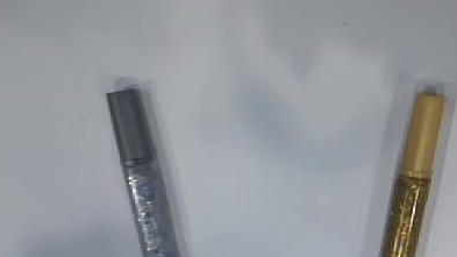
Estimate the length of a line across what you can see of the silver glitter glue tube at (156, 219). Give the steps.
True span ≈ 1.6 cm
Endpoints: (135, 224), (170, 216)
Apparent span = √((170 - 135)² + (224 - 216)²) = 36 px
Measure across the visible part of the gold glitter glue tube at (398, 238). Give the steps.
True span ≈ 1.4 cm
Endpoints: (385, 236), (418, 243)
Apparent span = √((418 - 385)² + (243 - 236)²) = 34 px
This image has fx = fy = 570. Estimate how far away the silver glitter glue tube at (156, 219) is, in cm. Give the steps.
Distance = focal length · true span / apparent span = 570 · 1.6 / 36 = 25.3 cm
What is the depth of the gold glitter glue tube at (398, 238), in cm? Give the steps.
Distance = focal length · true span / apparent span = 570 · 1.4 / 34 = 23.5 cm
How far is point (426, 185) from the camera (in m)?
0.228
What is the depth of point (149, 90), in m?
0.255
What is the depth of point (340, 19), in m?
0.228
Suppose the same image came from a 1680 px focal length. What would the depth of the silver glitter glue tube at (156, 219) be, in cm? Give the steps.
Distance = focal length · true span / apparent span = 1680 · 1.6 / 36 = 74.7 cm
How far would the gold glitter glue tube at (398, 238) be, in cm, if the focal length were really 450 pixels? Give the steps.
Distance = focal length · true span / apparent span = 450 · 1.4 / 34 = 18.5 cm
